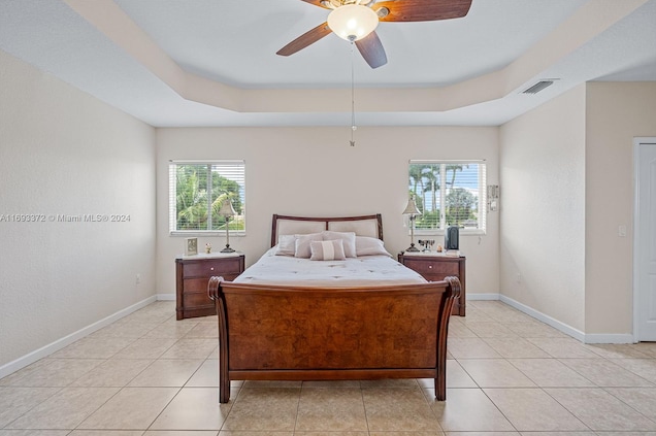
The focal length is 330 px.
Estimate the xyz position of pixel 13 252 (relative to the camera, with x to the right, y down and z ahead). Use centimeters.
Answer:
(-277, 30, 289)

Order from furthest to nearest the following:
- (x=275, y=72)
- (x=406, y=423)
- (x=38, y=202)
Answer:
(x=275, y=72), (x=38, y=202), (x=406, y=423)

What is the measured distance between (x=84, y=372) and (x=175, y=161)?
324 cm

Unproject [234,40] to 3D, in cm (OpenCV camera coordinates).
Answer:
(-91, -174, 320)

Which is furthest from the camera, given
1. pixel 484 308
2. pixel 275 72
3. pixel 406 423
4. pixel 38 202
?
pixel 484 308

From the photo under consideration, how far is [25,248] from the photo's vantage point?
2998mm

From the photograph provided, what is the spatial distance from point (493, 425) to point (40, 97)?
4695 mm

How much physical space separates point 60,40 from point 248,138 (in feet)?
8.88

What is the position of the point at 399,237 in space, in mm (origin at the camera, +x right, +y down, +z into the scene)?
(1131, 307, 5148)

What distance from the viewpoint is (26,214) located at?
3.02 m

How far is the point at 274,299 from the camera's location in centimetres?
234

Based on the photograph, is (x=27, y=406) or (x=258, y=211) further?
(x=258, y=211)

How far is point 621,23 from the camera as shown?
240cm

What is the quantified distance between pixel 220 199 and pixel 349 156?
2.16 metres

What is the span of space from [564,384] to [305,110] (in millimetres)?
3965

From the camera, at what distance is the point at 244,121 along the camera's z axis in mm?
4783

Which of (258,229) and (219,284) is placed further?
(258,229)

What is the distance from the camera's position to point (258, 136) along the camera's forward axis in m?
5.15

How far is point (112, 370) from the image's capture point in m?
2.86

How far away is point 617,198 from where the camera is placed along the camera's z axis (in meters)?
3.46

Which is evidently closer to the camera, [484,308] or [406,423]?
[406,423]

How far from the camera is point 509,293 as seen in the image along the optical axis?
4.90 m

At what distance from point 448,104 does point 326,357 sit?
3.59 meters
